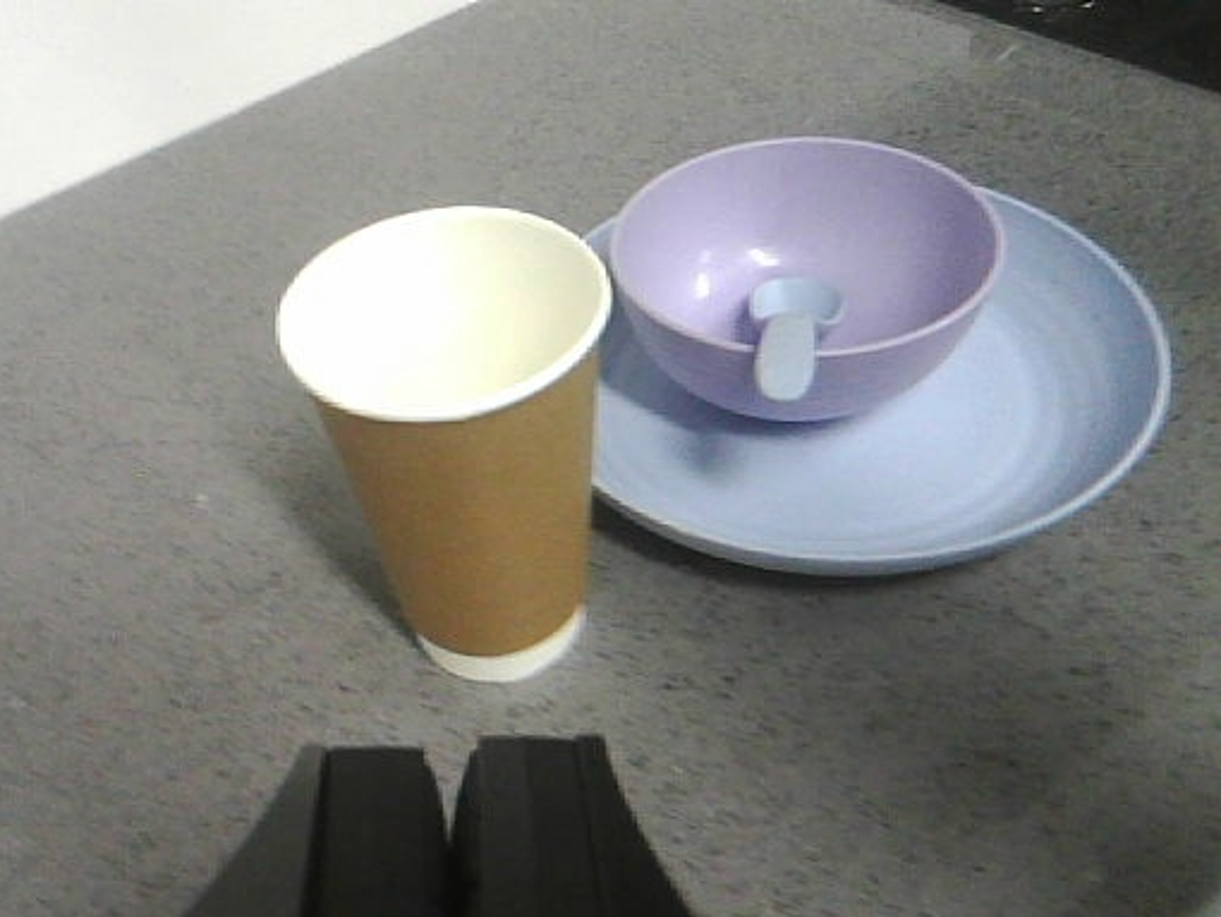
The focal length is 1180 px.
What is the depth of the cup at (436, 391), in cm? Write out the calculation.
Real size ≈ 13.5 cm
Edges: (416, 634), (452, 207)
Size in the image = √((452 - 416)² + (634 - 207)²) = 429 px
Depth = focal length · real size / size in the image = 1180 · 13.5 / 429 = 37.1 cm
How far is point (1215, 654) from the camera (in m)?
0.36
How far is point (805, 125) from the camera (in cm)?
59.4
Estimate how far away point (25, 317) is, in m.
0.57
